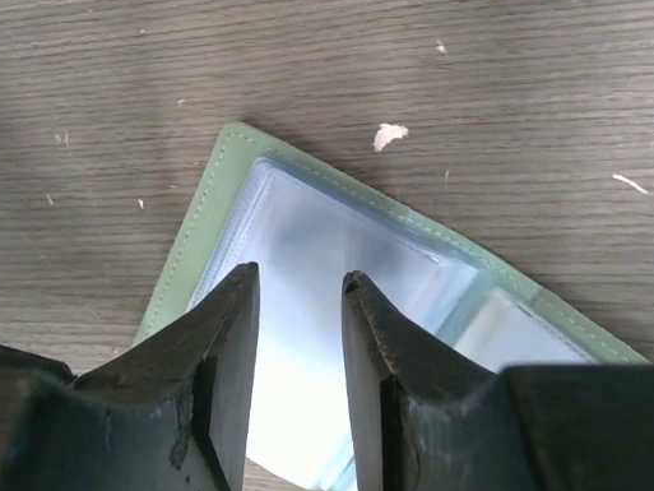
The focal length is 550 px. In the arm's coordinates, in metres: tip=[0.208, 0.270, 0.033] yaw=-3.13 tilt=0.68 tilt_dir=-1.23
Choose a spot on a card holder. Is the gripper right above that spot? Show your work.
Card holder: pixel (337, 222)
Going straight down, the gripper lands at: (313, 264)
Offset right in the picture ≈ 0.006 m
Offset up in the picture ≈ 0.014 m
Picture right, in the arm's axes = (cos(yaw), sin(yaw)) = (cos(-3.13), sin(-3.13)) = (-1.000, -0.012)
Picture up, in the arm's axes = (-sin(yaw), cos(yaw)) = (0.012, -1.000)
Move = offset right × picture right + offset up × picture up = 0.006 × (-1.000, -0.012) + 0.014 × (0.012, -1.000) = (-0.006, -0.014) m
Goal = tip + move = (0.208, 0.270) + (-0.006, -0.014) = (0.202, 0.256) m
Distance to move = √((-0.006)² + (-0.014)²) = 0.015 m
Lined up (within 0.02 m)? 0.015 < 0.02, so yes
